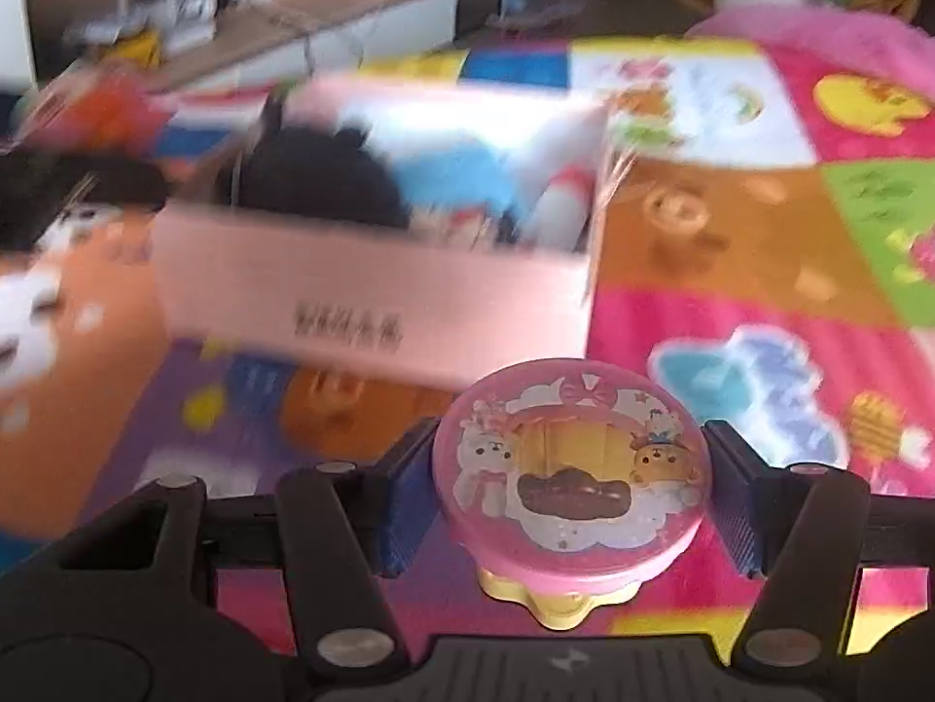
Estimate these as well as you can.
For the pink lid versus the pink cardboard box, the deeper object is the pink cardboard box.
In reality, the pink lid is 46 mm wide.
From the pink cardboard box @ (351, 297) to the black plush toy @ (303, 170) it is 88 mm.
